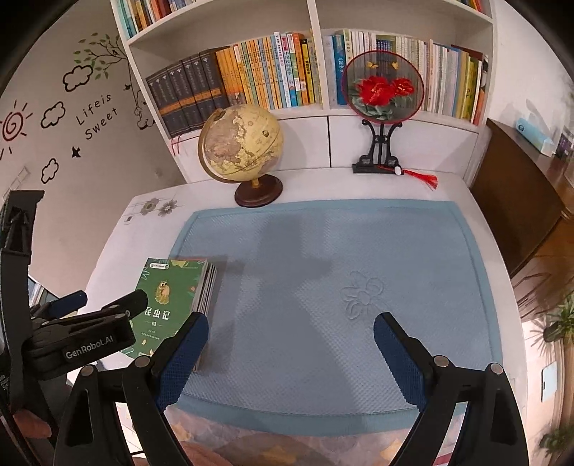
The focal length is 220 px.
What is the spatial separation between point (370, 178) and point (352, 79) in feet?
0.938

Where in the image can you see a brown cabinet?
(520, 201)

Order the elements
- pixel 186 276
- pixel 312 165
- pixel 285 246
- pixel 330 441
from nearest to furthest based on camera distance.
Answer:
pixel 330 441, pixel 186 276, pixel 285 246, pixel 312 165

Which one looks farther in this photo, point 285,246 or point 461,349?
point 285,246

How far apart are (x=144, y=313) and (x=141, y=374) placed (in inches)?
15.01

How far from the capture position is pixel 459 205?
0.472m

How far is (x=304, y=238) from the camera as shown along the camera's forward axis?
18.80 inches

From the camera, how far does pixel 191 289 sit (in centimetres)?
37.5

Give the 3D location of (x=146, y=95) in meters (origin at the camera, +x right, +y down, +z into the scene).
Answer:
(-0.418, -0.464, 0.415)

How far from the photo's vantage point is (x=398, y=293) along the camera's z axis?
14.65 inches

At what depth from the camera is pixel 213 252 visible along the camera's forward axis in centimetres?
49.3

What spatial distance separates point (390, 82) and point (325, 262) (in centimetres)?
45.5

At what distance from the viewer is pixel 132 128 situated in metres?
1.387

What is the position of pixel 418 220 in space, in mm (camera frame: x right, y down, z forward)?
(309, -81, 461)

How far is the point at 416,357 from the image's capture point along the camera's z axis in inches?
2.86

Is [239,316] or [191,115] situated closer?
[239,316]

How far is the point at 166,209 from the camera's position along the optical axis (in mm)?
650

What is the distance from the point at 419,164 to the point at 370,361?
58.4 centimetres
